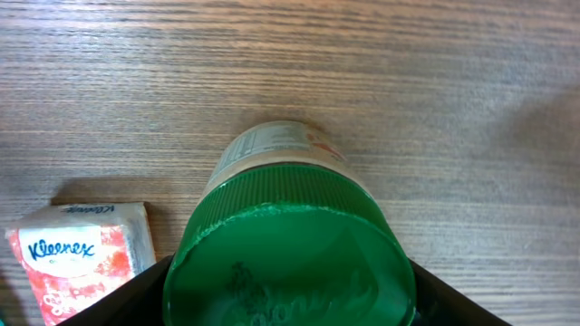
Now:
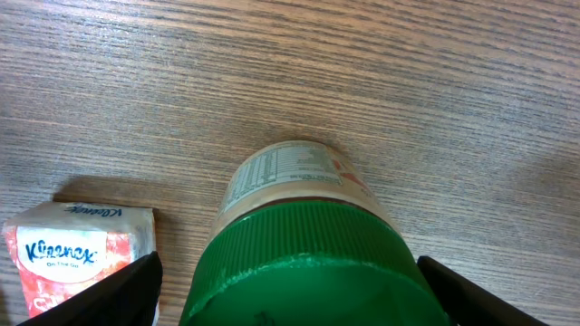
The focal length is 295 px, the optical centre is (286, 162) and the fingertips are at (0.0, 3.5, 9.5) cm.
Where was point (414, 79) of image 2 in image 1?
[372, 48]
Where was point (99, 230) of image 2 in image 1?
[93, 225]
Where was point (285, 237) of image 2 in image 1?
[252, 194]
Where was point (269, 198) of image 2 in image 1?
[243, 167]
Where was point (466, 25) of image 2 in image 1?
out of view
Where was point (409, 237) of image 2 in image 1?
[391, 203]
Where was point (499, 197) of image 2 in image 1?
[474, 155]
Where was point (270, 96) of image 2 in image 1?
[237, 81]
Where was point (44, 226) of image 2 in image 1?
[43, 227]
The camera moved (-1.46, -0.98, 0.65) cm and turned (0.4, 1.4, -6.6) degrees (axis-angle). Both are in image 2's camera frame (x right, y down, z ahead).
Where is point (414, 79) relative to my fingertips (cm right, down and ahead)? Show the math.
In image 1: (372, 48)
Lens distortion: small
Without the rotation = (372, 48) rotated by (-0.4, -1.4, 6.6) degrees = (376, 61)
Shift in x = 376 − 414 = -38 px
Pixels from centre = 376 − 286 = 90 px
Depth = (focal length × move right − pixels from centre × move ahead) / shift = (295 × (-1.46) − 90 × 0.65) / (-38) = (-430.7 − 58.5) / (-38) = -489.2 / (-38) = 12.9 cm
Right of the camera = (x − centre x) × depth / focal length = (414 − 286) × 12.9 / 295 = 5.6 cm
Down from the camera = (y − centre y) × depth / focal length = (79 − 162) × 12.9 / 295 = -3.6 cm
Offset = (right, down, depth) − fingertips = (5.6, -3.6, 12.9) − (0.0, 3.5, 9.5) = (5.6, -7.1, 3.4) cm
Between the fingers? no
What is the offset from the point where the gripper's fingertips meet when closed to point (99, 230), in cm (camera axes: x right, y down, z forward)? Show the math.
In image 1: (93, 225)
Lens distortion: small
Without the rotation = (93, 225) rotated by (-0.4, -1.4, 6.6) degrees = (76, 205)
Shift in y = 205 − 230 = -25 px
Pixels from centre = 205 − 162 = 43 px
Depth = (focal length × move down − pixels from centre × move ahead) / shift = (295 × (-0.98) − 43 × 0.65) / (-25) = (-289.1 − 27.95) / (-25) = -317.05 / (-25) = 12.7 cm
Right of the camera ≈ -8.2 cm
Down from the camera ≈ 3.0 cm
Offset = (right, down, depth) − fingertips = (-8.2, 3.0, 12.7) − (0.0, 3.5, 9.5) = (-8.2, -0.5, 3.2) cm
Between the fingers? no
